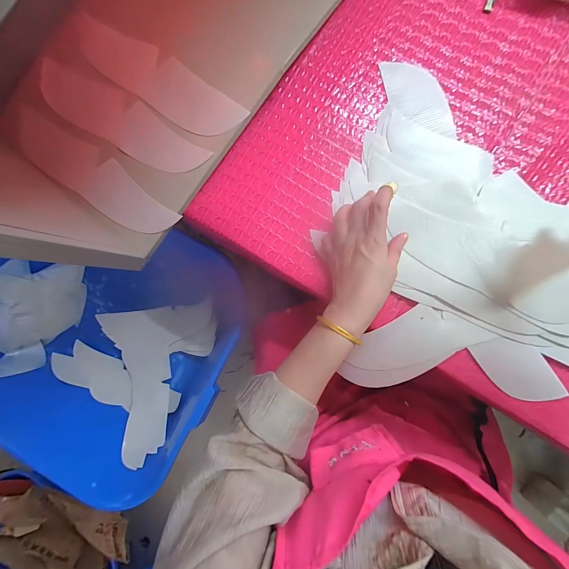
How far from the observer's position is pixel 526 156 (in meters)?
0.297

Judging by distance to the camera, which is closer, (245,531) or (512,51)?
(245,531)

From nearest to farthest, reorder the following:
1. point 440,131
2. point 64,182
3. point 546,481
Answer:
point 440,131
point 64,182
point 546,481

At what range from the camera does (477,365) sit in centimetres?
29.1

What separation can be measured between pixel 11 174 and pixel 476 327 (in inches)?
21.46

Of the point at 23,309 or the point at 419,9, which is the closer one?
the point at 419,9

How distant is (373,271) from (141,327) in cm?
58.3

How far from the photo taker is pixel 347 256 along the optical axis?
10.56 inches

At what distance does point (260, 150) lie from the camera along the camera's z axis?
0.329 metres

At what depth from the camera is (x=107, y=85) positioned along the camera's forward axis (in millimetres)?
329

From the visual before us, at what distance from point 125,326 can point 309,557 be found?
0.599 meters

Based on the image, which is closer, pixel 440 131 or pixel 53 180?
pixel 440 131

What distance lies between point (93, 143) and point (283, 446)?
429 mm

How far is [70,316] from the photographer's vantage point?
2.401 ft

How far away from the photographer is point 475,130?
30.3cm

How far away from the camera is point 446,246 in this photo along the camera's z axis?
28.5 centimetres

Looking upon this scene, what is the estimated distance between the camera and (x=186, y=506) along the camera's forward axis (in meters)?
0.240

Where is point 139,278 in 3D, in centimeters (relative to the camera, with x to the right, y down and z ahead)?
(-36.9, -1.7, 66.3)

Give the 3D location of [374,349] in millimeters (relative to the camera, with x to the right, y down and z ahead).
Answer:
(108, 78, 312)

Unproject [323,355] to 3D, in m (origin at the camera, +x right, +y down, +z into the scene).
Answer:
(0.039, 0.070, 0.259)

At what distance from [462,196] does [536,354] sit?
0.190 metres

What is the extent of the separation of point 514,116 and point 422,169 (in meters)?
0.128

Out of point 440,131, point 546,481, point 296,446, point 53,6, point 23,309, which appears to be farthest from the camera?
point 546,481
